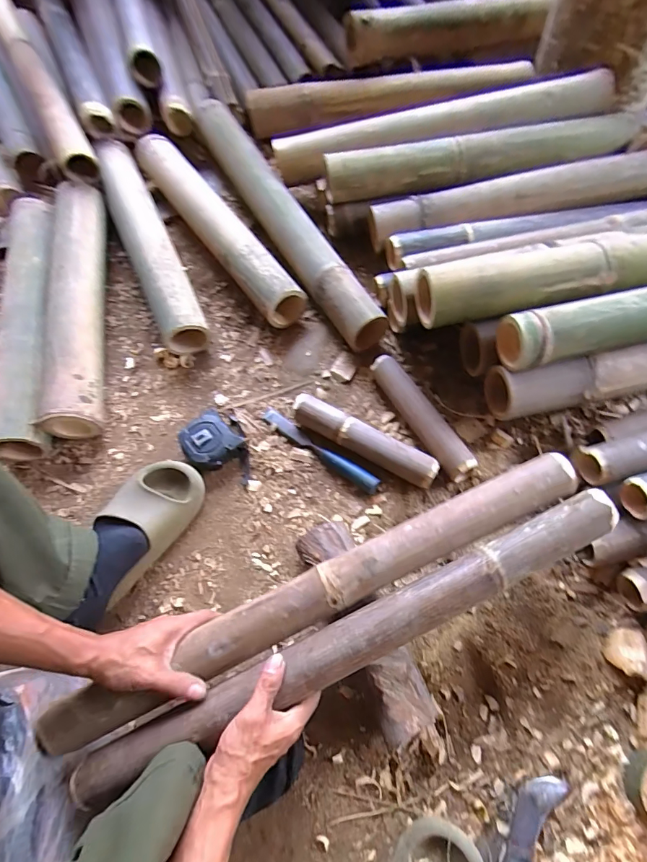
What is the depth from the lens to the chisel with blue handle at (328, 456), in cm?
65.6
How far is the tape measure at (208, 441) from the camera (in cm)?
64.9
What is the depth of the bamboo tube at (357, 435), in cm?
64.9
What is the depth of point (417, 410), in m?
0.648
